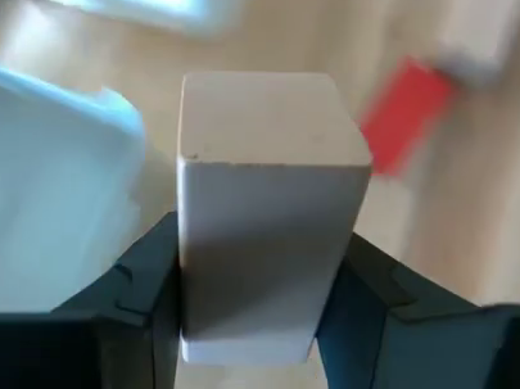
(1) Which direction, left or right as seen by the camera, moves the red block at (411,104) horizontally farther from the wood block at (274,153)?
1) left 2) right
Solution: 2) right
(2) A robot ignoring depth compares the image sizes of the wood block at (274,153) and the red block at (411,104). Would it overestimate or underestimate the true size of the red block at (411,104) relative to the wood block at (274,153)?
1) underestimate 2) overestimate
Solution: 1) underestimate
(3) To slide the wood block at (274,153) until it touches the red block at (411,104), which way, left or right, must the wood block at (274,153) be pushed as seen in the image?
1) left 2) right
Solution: 2) right
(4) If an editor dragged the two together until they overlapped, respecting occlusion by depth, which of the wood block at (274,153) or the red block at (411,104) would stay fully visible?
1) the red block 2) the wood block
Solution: 2) the wood block
